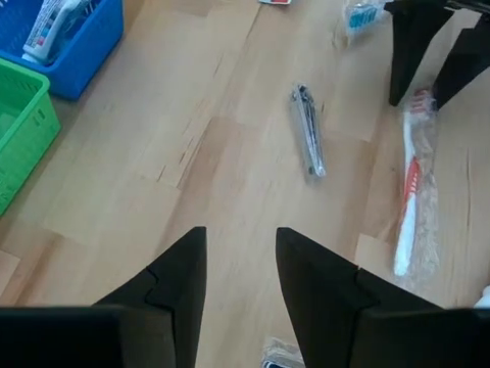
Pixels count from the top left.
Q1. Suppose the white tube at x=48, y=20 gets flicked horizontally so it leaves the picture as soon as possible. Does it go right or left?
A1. left

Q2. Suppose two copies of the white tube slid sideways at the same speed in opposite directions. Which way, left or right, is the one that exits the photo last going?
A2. right

